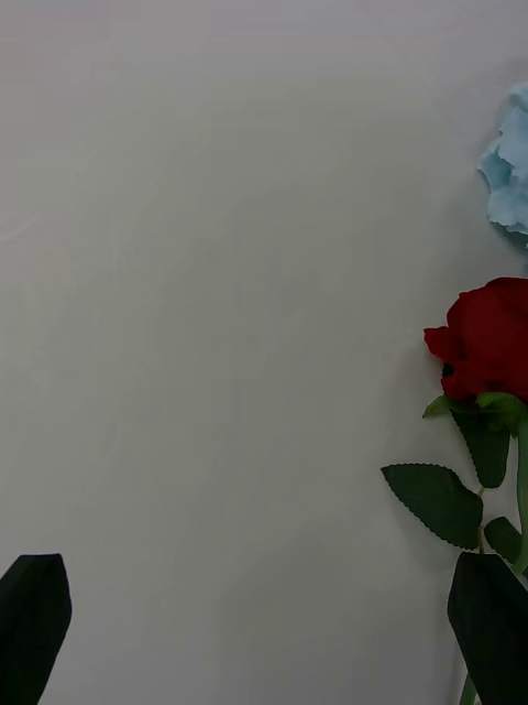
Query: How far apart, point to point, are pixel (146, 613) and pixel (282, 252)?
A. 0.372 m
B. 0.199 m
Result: B. 0.199 m
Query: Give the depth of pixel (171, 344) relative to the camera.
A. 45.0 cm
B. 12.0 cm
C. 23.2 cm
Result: C. 23.2 cm
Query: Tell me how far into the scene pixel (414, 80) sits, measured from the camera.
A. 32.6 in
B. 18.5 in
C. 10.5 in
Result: C. 10.5 in
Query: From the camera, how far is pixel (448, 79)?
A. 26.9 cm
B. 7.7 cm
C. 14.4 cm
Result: A. 26.9 cm
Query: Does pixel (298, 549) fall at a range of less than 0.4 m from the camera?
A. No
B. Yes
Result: B. Yes
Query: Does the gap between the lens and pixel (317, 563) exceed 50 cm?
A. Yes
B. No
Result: B. No
